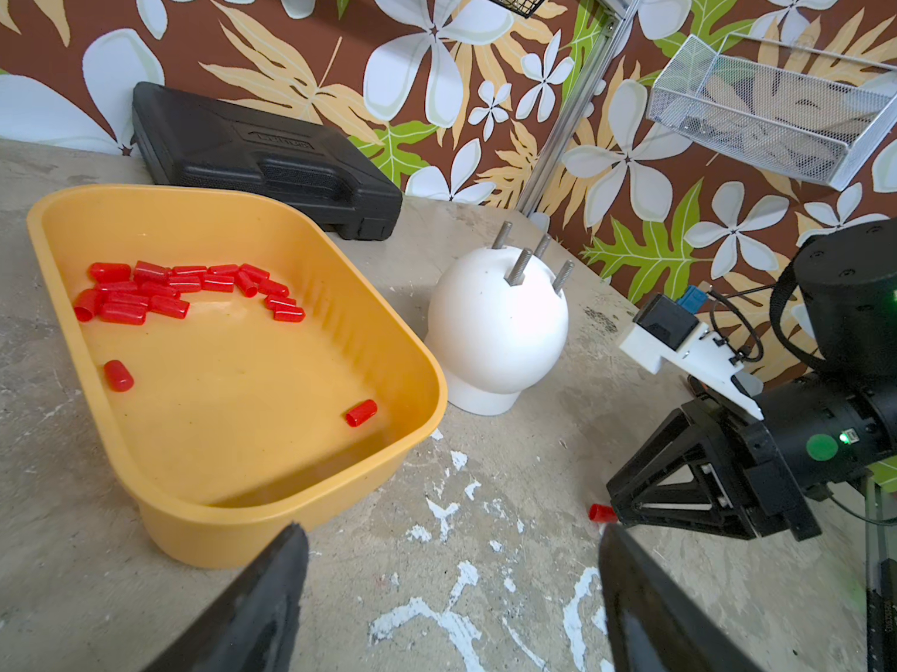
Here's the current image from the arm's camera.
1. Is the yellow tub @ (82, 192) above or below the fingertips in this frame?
Above
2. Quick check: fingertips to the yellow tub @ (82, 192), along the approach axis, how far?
183mm
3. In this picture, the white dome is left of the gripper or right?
Right
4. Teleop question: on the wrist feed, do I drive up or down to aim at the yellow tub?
Up
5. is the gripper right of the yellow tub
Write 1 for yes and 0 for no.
1
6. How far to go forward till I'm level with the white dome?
189mm
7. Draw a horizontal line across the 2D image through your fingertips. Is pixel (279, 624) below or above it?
Below
